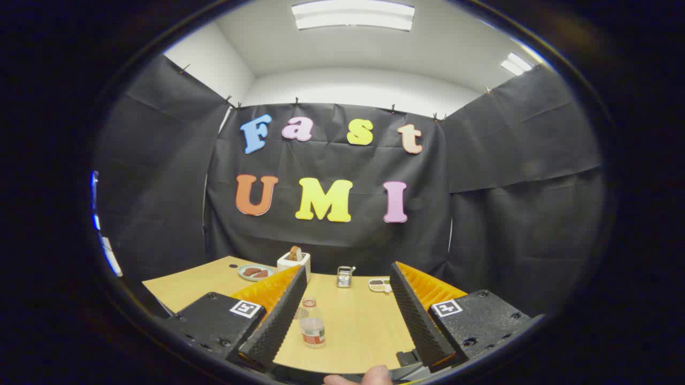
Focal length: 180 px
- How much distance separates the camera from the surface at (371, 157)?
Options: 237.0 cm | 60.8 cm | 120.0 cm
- 120.0 cm
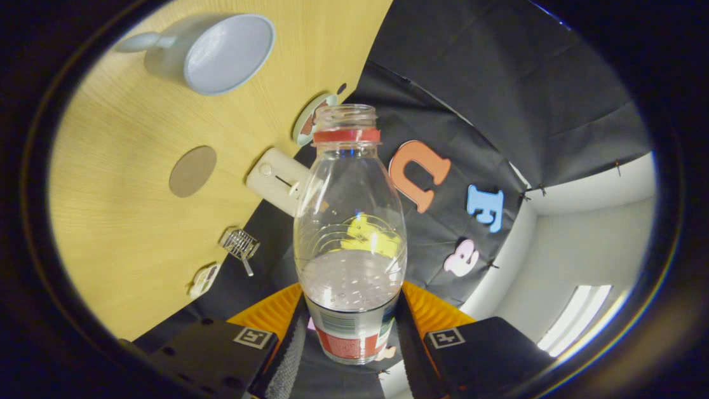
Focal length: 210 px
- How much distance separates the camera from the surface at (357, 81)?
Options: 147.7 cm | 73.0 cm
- 73.0 cm
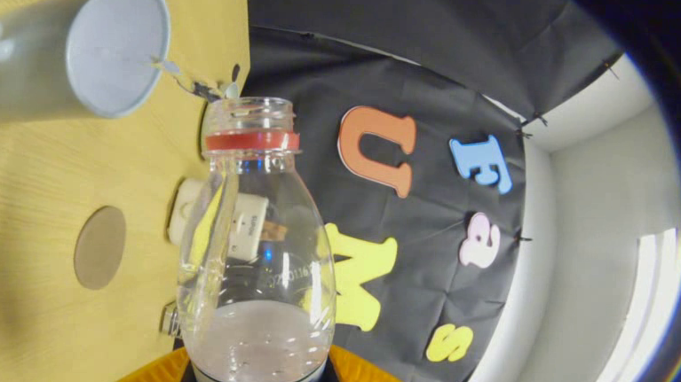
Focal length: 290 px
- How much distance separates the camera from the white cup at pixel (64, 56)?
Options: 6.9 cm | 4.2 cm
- 4.2 cm
